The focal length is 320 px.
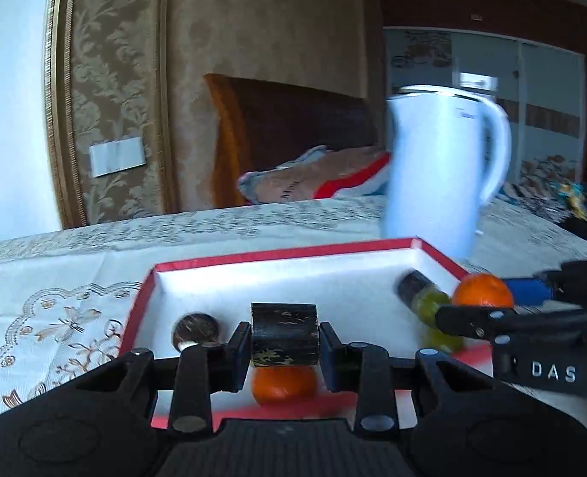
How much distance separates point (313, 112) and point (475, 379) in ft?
5.816

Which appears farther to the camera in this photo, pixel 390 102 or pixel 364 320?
pixel 390 102

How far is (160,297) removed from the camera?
30.9 cm

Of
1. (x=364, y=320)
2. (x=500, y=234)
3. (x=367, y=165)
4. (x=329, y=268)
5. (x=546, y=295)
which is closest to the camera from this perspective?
(x=546, y=295)

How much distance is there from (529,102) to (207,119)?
125.83 inches

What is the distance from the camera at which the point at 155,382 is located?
3.38 inches

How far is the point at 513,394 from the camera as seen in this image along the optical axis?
0.059 m

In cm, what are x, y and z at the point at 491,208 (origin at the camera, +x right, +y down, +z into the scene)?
(46.8, -7.5, 65.1)

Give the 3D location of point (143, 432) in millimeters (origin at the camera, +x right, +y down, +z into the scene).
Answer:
(-30, 39, 51)

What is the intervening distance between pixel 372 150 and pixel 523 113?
2063mm

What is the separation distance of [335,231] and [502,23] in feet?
11.772

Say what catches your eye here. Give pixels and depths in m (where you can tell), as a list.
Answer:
- dark round fruit [195,330]: 0.236 m
- lace tablecloth [52,268]
- red tray [287,254]: 0.349 m
- wooden chair [287,139]: 1.452 m

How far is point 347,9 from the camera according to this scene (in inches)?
81.30

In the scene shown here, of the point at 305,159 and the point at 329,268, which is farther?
the point at 305,159

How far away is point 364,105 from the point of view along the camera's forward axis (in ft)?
8.192

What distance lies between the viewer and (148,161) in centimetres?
92.0

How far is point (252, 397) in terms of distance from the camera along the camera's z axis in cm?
19.9

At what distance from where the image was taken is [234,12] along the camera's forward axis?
1129 mm
